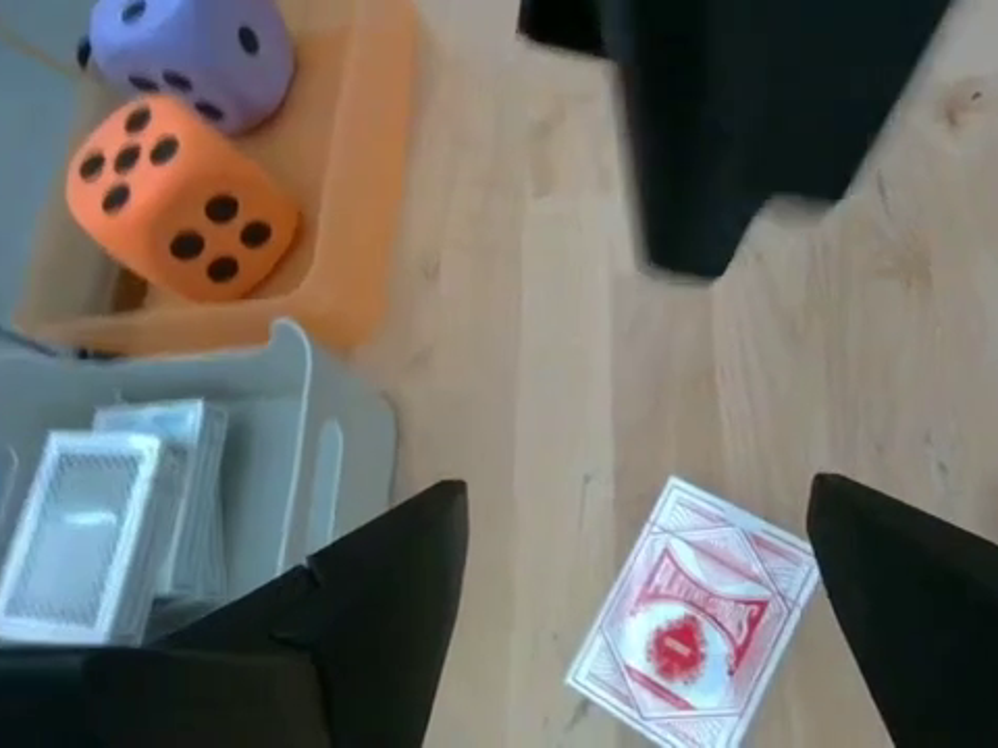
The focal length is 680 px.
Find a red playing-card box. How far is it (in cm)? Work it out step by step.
Location: (689, 634)
Endpoints: (615, 584), (773, 663)
Size in pixels = sqrt((773 - 615)^2 + (663 - 584)^2) = 177 px
Physical size ≈ 6.4 cm
Depth = focal length * physical size / size in pixels = 680 * 6.4 / 177 = 24.6 cm
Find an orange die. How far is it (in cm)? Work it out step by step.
Location: (177, 204)
Endpoints: (127, 266), (230, 144)
Size in pixels = sqrt((230 - 127)^2 + (266 - 144)^2) = 160 px
Physical size ≈ 8.0 cm
Depth = focal length * physical size / size in pixels = 680 * 8.0 / 160 = 34.0 cm
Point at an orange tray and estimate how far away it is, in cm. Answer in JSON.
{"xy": [329, 294], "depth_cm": 31.0}
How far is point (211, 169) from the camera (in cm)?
33.6
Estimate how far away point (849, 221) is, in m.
0.30
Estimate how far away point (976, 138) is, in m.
0.30
